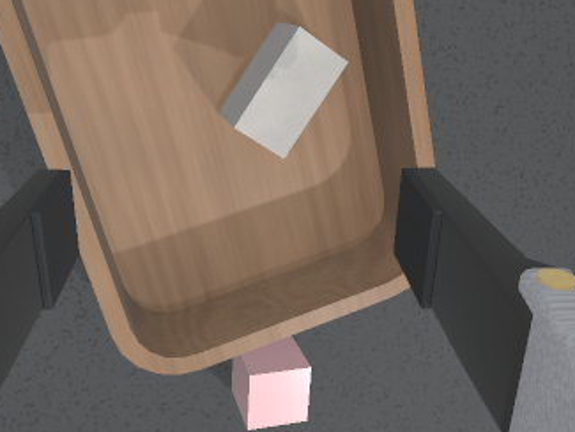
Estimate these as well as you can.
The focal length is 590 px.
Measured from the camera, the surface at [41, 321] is 25.3 cm away.
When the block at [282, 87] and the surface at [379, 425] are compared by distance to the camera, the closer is the block at [282, 87].
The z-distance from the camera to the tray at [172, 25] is 22.3 cm.
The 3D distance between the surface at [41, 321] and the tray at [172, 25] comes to 13.9 cm.
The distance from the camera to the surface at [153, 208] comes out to 24.8 cm.
